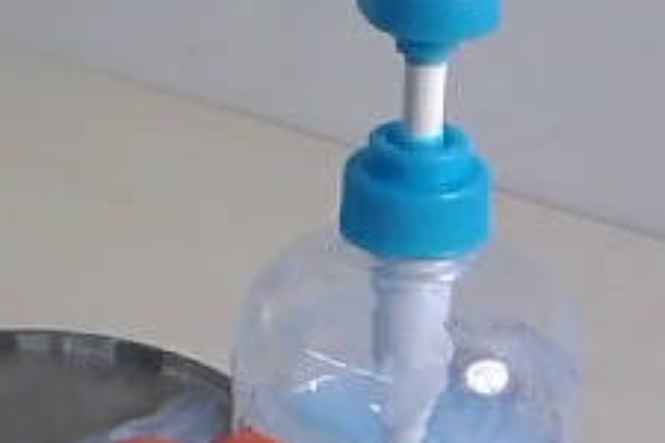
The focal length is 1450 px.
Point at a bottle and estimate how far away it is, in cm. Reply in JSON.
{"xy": [406, 349], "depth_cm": 34.8}
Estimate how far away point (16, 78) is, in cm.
97.5
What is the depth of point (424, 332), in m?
0.349
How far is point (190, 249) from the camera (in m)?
0.755
